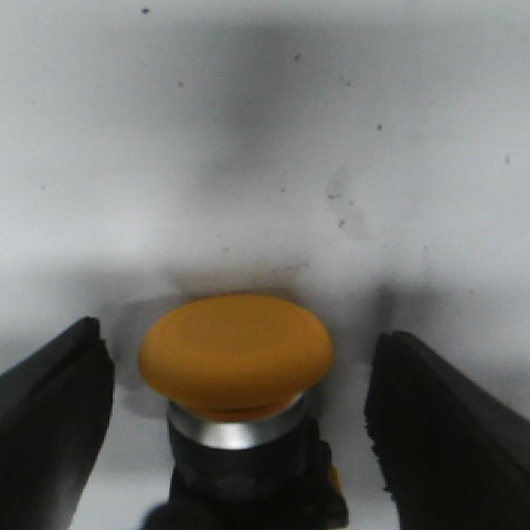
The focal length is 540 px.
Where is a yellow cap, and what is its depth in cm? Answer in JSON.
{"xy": [230, 356], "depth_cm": 10.0}
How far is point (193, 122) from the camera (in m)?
0.118
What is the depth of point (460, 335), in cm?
13.2
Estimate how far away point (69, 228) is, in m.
0.121
